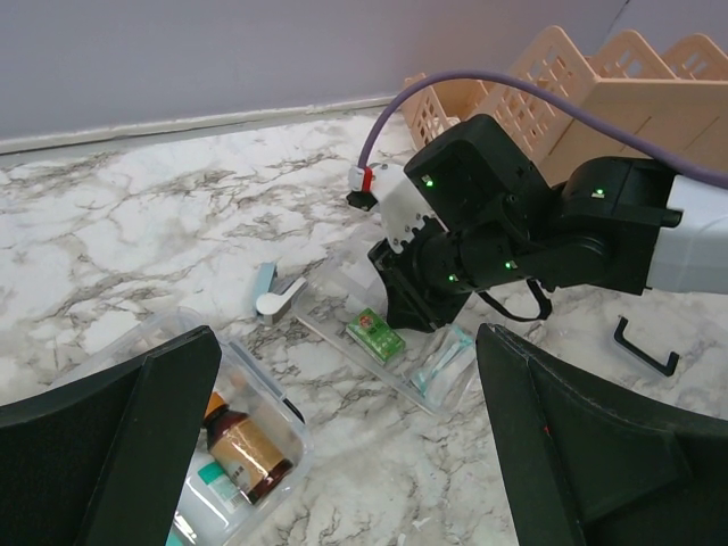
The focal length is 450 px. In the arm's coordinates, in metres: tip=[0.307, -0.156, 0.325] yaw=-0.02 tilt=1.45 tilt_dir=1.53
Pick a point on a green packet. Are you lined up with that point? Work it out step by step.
Green packet: at (367, 329)
Going straight down, the gripper lands at: (299, 475)
Offset right in the picture ≈ 0.063 m
Offset up in the picture ≈ 0.151 m
Picture right, in the arm's axes = (cos(yaw), sin(yaw)) = (cos(-0.02), sin(-0.02)) = (1.000, -0.020)
Picture up, in the arm's axes = (-sin(yaw), cos(yaw)) = (0.020, 1.000)
Move = offset right × picture right + offset up × picture up = 0.063 × (1.000, -0.020) + 0.151 × (0.020, 1.000) = (0.066, 0.150) m
Goal = tip + move = (0.307, -0.156) + (0.066, 0.150) = (0.373, -0.006) m
Distance to move = √(0.066² + 0.150²) = 0.164 m
Lined up (within 0.02 m)? 0.164 ≥ 0.02, so no
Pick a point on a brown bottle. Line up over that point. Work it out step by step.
Brown bottle: at (254, 463)
Going straight down, the gripper lands at: (299, 475)
Offset right in the picture ≈ -0.038 m
Offset up in the picture ≈ 0.005 m
Picture right, in the arm's axes = (cos(yaw), sin(yaw)) = (cos(-0.02), sin(-0.02)) = (1.000, -0.020)
Picture up, in the arm's axes = (-sin(yaw), cos(yaw)) = (0.020, 1.000)
Move = offset right × picture right + offset up × picture up = -0.038 × (1.000, -0.020) + 0.005 × (0.020, 1.000) = (-0.038, 0.006) m
Goal = tip + move = (0.307, -0.156) + (-0.038, 0.006) = (0.269, -0.150) m
Distance to move = √((-0.038)² + 0.006²) = 0.038 m
Lined up to begin with (within 0.02 m)? 0.038 ≥ 0.02, so no
